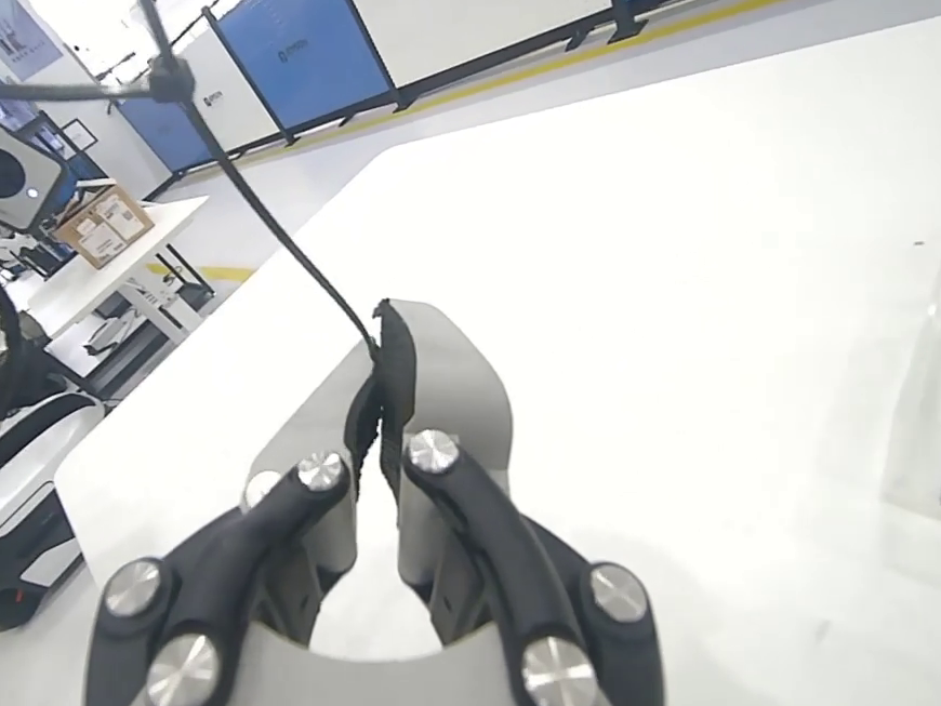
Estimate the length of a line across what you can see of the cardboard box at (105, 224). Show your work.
Actual size ≈ 25.3 cm
Endpoints: (81, 255), (129, 195)
Apparent size = √((129 − 81)² + (255 − 195)²) = 77 px
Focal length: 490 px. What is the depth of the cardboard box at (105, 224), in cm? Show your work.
Depth = focal length × actual size ÷ apparent size = 490 × 25.3 ÷ 77 = 161.0 cm
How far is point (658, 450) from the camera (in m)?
0.208
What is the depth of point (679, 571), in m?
0.174
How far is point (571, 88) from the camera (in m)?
2.030
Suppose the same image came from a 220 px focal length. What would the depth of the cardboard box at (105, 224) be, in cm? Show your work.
Depth = focal length × actual size ÷ apparent size = 220 × 25.3 ÷ 77 = 72.3 cm
